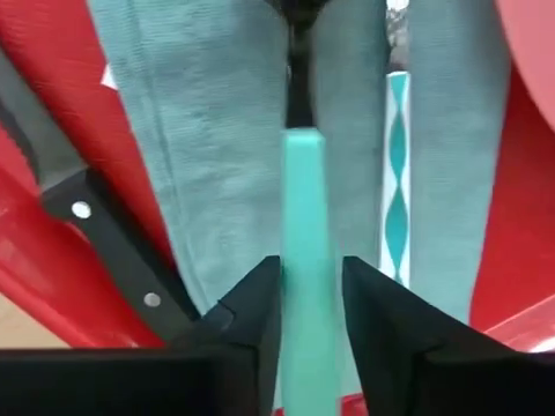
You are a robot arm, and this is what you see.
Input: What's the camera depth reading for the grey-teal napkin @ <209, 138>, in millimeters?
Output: 118
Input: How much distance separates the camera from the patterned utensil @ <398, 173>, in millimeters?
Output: 125
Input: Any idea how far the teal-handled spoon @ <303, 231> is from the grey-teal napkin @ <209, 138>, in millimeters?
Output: 46
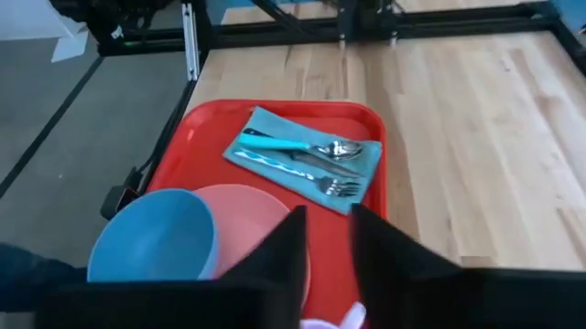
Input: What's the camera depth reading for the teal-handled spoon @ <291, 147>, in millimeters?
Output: 466
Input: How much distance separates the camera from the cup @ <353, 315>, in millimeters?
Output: 274
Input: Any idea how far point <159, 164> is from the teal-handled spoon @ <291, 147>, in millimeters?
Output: 217
